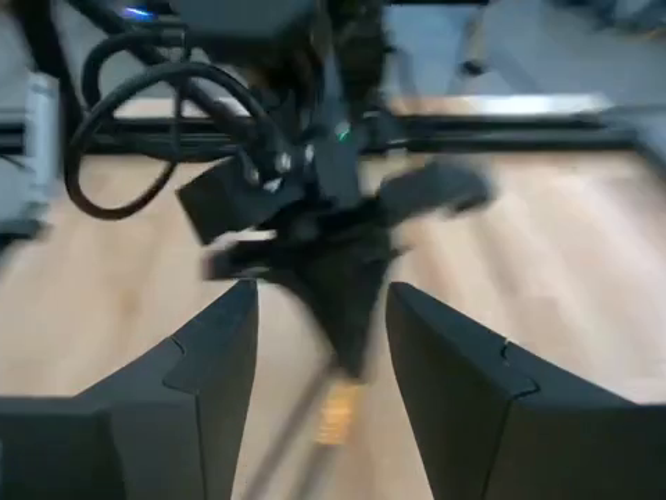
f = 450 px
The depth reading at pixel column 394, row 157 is 57.9 cm.
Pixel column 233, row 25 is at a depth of 18.7 cm.
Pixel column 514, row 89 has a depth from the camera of 288.4 cm.
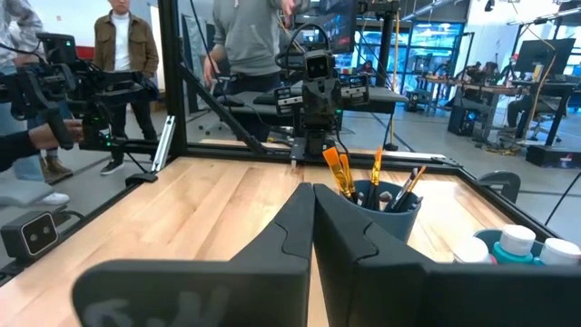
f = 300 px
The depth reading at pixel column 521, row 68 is 373.5 cm.
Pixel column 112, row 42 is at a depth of 228.4 cm.
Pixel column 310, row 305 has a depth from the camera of 32.5 cm.
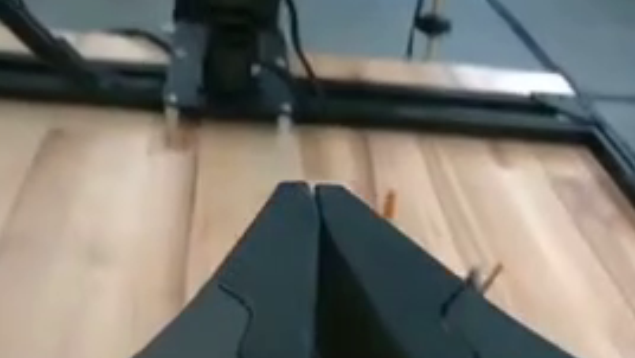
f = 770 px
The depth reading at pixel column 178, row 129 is 70.0 cm.
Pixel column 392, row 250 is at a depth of 8.5 cm.
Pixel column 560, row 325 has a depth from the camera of 54.8 cm.
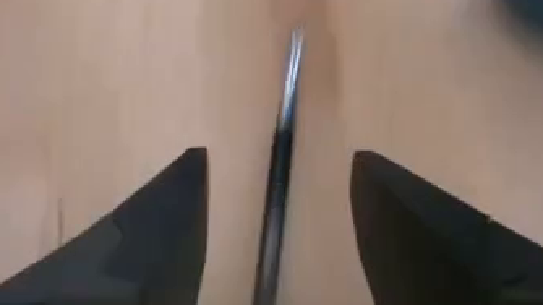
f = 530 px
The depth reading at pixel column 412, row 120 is 17.0 cm.
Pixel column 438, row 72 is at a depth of 18.0 cm.
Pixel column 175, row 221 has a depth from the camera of 7.4 cm.
